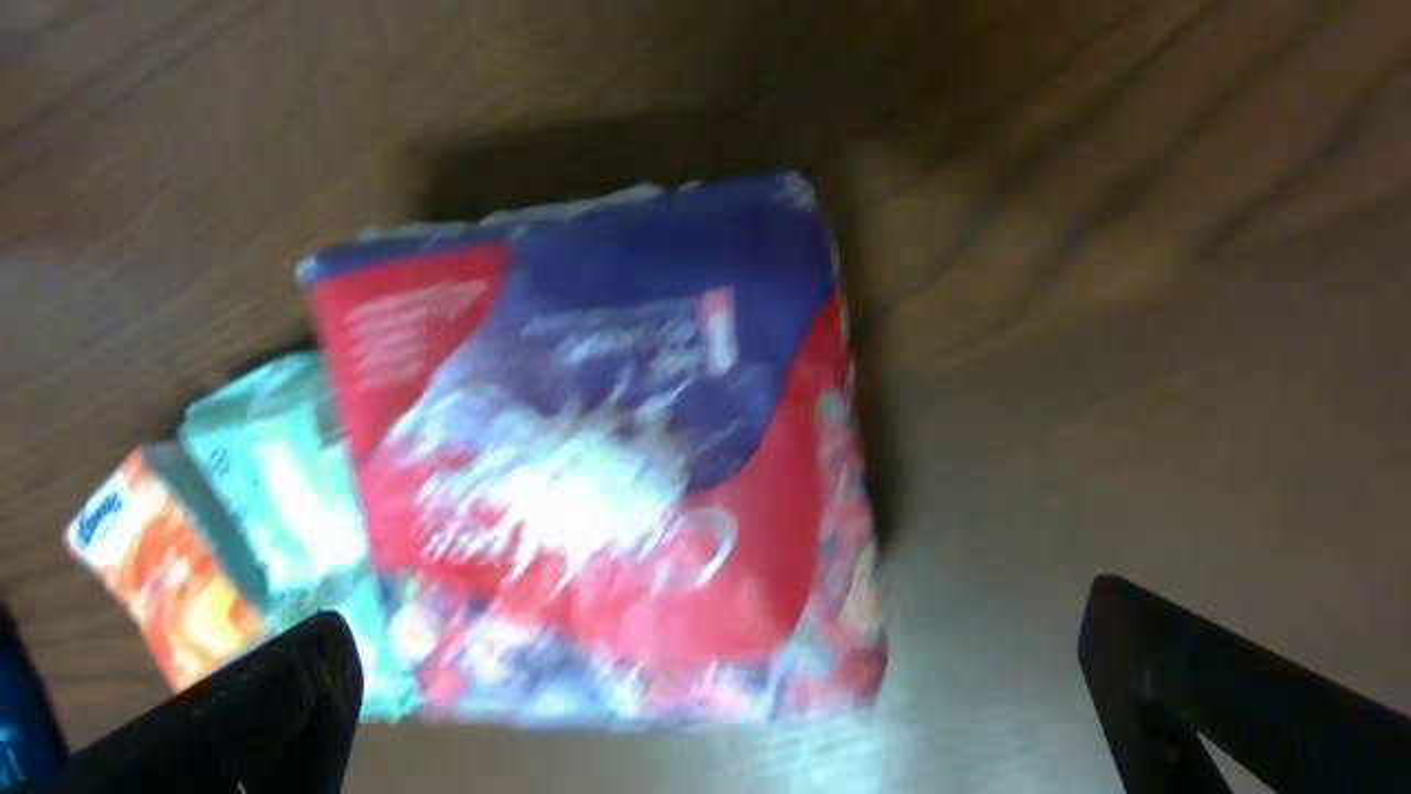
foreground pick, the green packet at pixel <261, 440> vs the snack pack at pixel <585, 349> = snack pack
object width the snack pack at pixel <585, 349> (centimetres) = 12
